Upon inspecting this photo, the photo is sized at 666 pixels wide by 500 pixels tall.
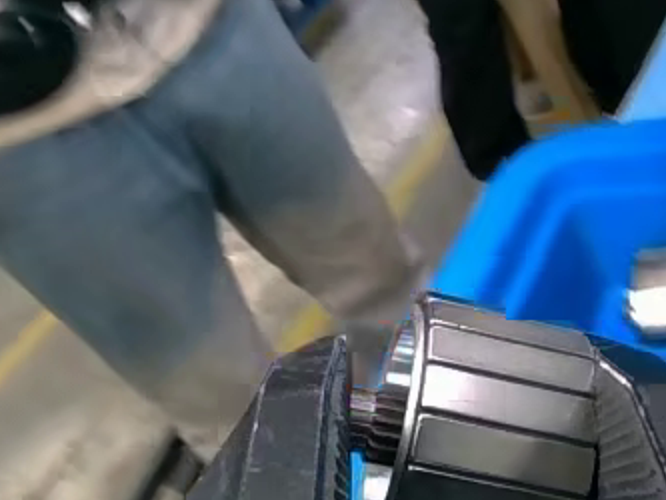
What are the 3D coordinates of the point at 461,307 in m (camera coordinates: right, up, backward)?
(0.015, -0.007, -0.095)

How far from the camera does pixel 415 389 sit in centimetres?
8.6

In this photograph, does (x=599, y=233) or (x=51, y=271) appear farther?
(x=51, y=271)

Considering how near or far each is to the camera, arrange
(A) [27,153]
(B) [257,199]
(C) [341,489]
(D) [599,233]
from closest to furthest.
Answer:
(C) [341,489] < (D) [599,233] < (A) [27,153] < (B) [257,199]

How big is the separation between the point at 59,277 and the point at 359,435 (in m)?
0.712

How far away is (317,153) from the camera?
816 mm

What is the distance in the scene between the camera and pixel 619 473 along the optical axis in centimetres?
7.7

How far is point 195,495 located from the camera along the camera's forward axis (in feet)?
0.231

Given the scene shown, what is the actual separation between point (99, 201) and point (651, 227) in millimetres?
586

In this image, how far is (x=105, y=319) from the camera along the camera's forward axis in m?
0.798

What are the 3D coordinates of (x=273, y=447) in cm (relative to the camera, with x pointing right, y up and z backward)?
(-0.6, -1.8, -7.3)

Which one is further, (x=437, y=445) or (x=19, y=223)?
(x=19, y=223)

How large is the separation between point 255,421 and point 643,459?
0.037m

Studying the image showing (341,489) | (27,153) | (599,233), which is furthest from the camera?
(27,153)

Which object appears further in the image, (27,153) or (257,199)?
(257,199)

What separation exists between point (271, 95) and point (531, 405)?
68.8cm

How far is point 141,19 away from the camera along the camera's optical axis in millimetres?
663

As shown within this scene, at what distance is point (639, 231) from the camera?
0.658ft

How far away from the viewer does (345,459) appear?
0.078 meters

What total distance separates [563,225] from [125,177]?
557 millimetres

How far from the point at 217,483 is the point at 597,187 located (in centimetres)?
16.2

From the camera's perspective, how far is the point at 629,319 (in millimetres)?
189

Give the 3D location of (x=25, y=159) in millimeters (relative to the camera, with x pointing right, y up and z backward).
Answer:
(-256, 75, -671)
